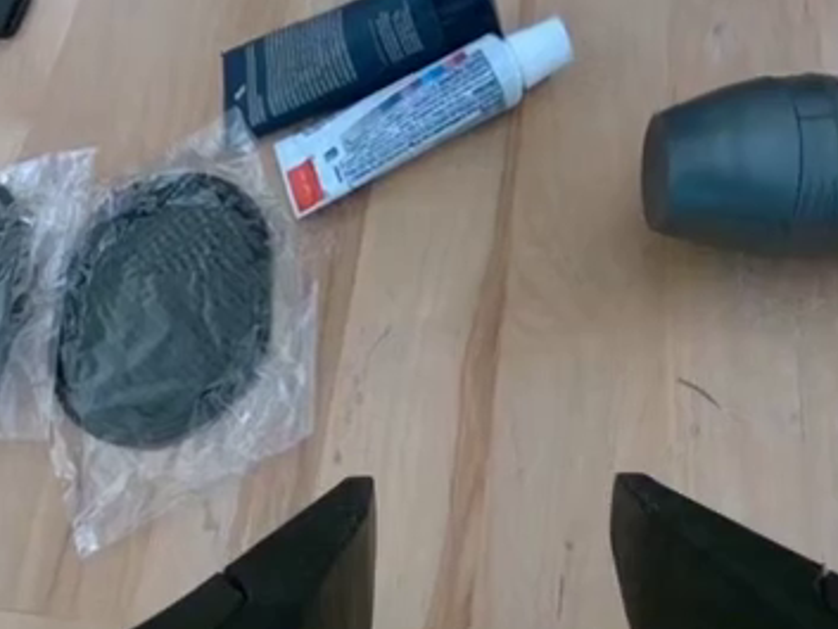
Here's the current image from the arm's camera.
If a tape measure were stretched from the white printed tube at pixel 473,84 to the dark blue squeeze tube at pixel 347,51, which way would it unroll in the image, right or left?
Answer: left
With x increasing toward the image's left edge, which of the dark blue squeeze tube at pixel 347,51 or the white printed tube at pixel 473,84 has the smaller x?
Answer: the white printed tube
